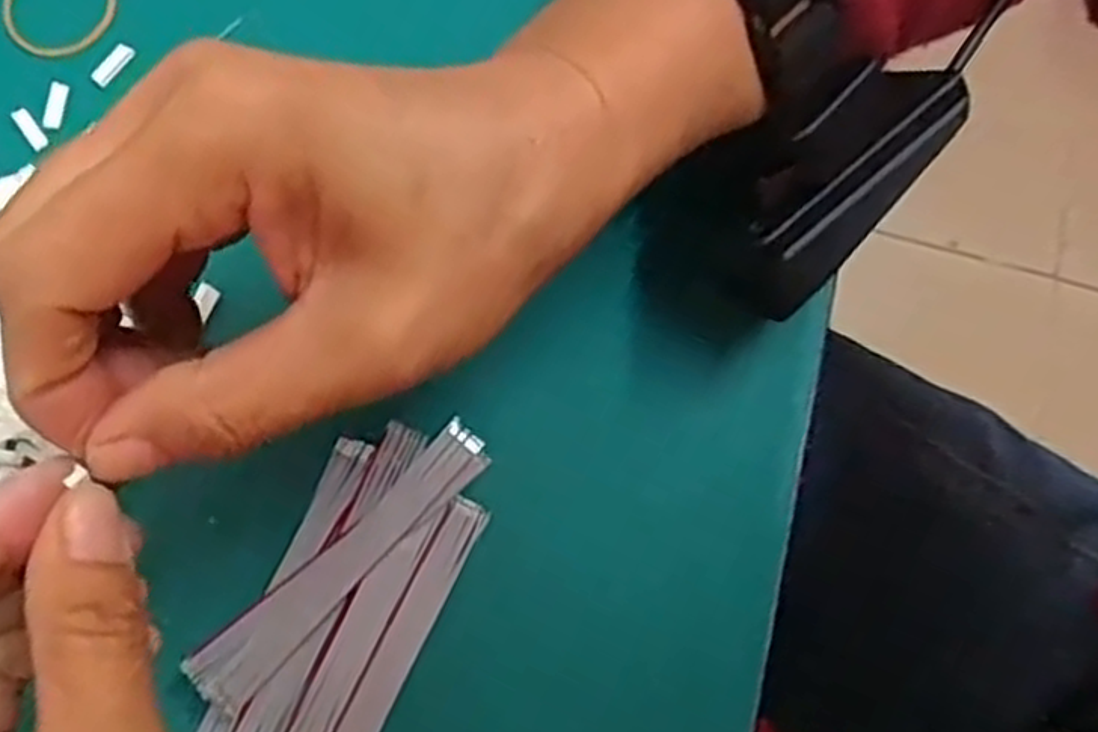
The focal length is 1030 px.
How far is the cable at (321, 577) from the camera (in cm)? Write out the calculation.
Opposite edges: (201, 698), (484, 444)
True span: about 9.3 cm
Apparent span = sqrt((484 - 201)^2 + (698 - 444)^2) = 380 px
Depth = focal length * true span / apparent span = 1030 * 9.3 / 380 = 25.2 cm
